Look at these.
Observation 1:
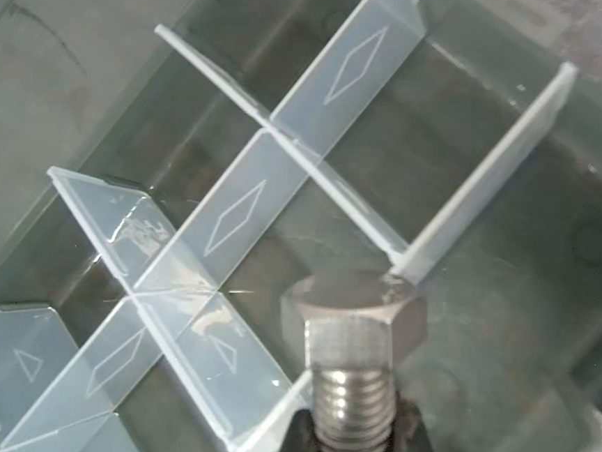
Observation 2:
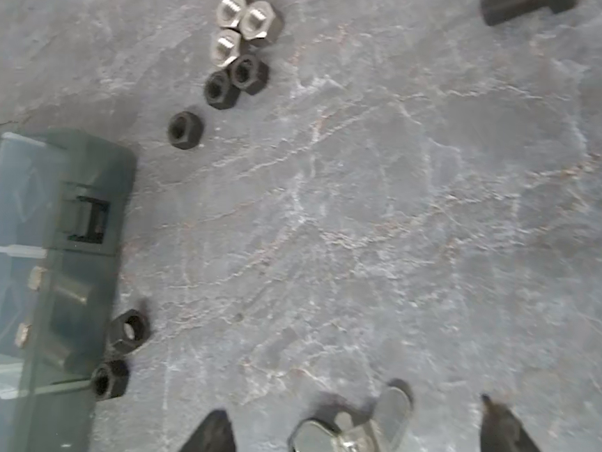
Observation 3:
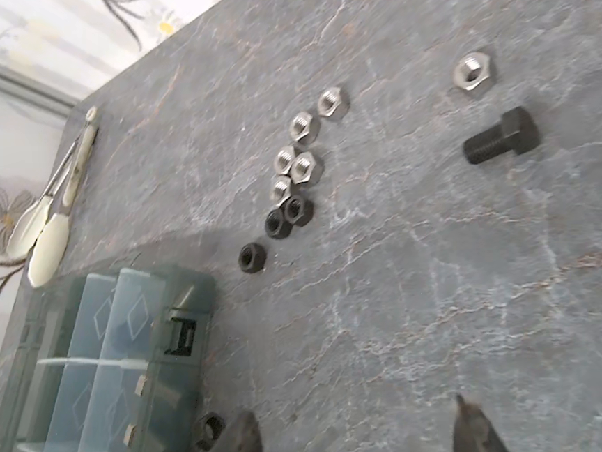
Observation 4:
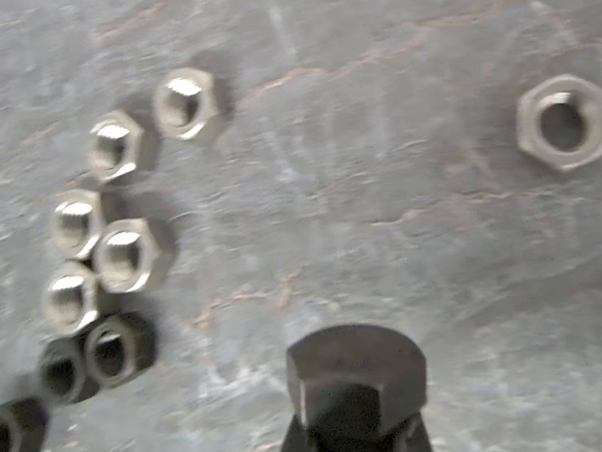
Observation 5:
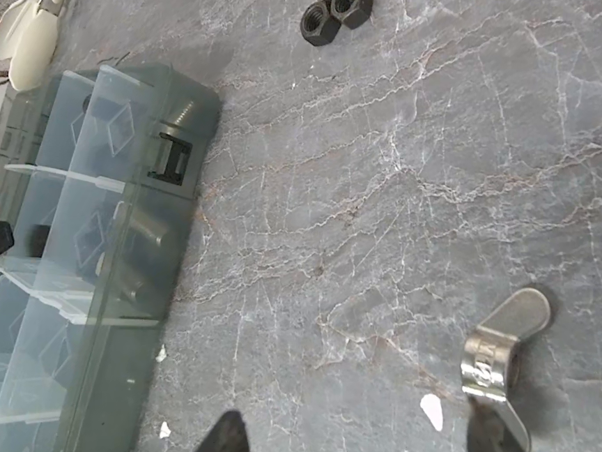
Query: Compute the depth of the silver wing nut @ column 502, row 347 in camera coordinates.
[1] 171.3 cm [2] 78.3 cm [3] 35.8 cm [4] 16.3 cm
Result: [4]
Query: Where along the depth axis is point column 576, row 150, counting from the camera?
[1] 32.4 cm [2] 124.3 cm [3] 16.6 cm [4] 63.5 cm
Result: [3]
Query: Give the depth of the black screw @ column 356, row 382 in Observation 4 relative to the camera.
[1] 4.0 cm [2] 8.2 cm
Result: [2]
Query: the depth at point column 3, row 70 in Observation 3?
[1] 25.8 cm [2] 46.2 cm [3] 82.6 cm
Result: [3]
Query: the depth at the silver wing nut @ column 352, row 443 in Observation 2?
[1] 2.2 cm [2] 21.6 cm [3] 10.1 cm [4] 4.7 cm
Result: [2]
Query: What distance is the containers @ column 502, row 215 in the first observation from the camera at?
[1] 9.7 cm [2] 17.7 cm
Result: [2]
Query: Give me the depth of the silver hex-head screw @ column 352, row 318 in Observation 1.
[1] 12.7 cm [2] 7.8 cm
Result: [2]
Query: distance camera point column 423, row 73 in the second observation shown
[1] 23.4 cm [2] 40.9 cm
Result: [1]
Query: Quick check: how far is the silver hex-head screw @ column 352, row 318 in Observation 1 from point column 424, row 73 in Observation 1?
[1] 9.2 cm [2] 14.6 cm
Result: [2]
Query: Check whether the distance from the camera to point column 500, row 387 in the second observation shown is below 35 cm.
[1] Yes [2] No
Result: [1]
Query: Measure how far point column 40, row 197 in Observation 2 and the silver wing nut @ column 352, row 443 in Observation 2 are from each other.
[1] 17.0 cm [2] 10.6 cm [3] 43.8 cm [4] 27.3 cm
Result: [4]
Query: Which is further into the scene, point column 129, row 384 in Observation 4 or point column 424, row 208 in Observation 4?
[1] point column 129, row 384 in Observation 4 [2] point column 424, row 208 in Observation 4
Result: [1]
